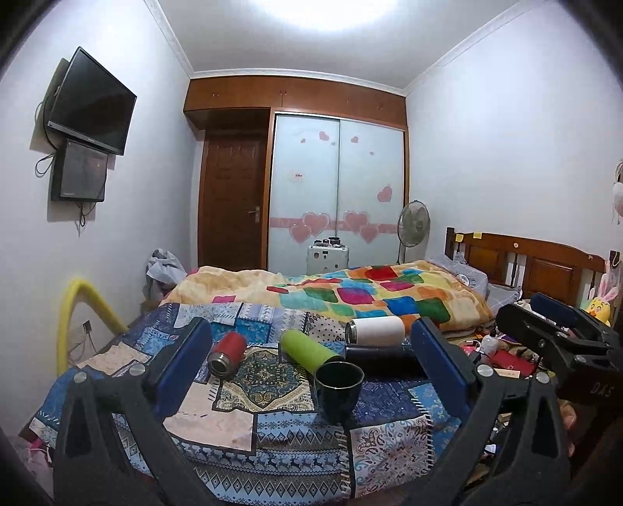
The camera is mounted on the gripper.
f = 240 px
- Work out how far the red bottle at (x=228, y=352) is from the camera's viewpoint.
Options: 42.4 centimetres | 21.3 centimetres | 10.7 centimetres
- 42.4 centimetres
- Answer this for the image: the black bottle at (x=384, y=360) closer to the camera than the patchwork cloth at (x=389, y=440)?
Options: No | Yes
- No
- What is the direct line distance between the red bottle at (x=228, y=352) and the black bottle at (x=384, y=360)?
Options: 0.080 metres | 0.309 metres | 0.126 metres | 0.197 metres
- 0.309 metres
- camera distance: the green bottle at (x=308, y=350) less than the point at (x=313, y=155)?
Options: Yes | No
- Yes
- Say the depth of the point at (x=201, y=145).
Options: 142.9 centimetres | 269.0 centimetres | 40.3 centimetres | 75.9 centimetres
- 269.0 centimetres
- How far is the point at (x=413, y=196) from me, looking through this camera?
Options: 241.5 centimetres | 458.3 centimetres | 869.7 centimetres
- 241.5 centimetres
